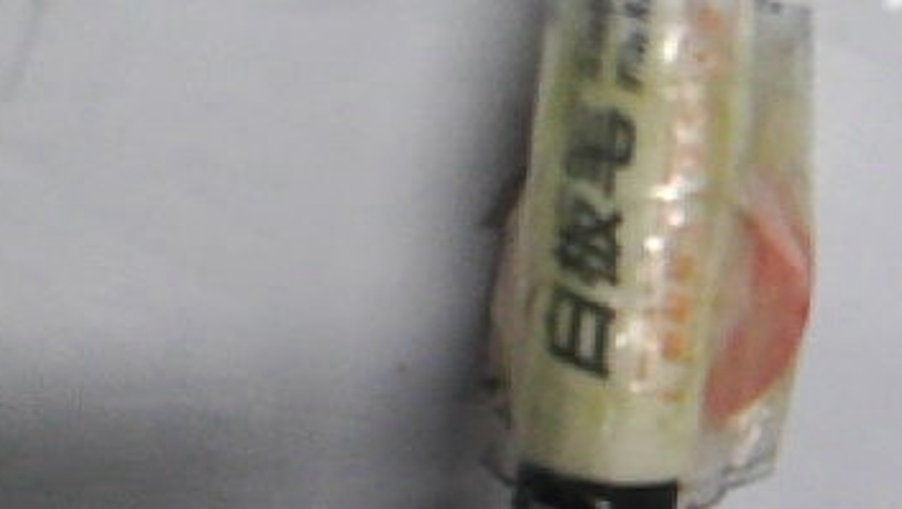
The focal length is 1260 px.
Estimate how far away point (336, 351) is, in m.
0.12
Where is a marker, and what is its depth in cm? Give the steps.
Pixel: (645, 75)
Opposite edges: (509, 387), (698, 416)
Size in pixels = √((698 - 509)² + (416 - 387)²) = 191 px
Actual size ≈ 1.5 cm
Depth = focal length · actual size / size in pixels = 1260 · 1.5 / 191 = 9.9 cm
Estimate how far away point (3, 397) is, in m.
0.12
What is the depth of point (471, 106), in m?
0.11
